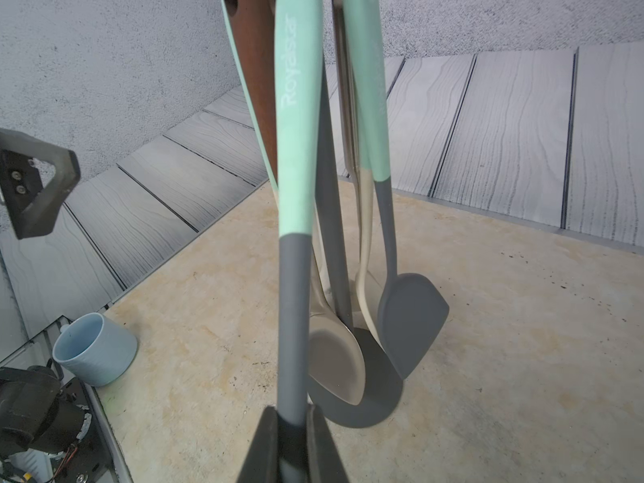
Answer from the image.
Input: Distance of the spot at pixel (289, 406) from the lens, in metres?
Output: The camera is 0.08 m from the spot at pixel (289, 406).
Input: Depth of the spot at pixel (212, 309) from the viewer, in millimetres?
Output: 514 mm or so.
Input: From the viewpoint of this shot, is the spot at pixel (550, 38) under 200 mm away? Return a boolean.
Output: False
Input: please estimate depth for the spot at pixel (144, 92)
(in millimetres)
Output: Close to 613 mm.
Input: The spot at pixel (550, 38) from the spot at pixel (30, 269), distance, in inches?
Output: Around 39 in.
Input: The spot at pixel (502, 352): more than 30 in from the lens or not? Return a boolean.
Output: False
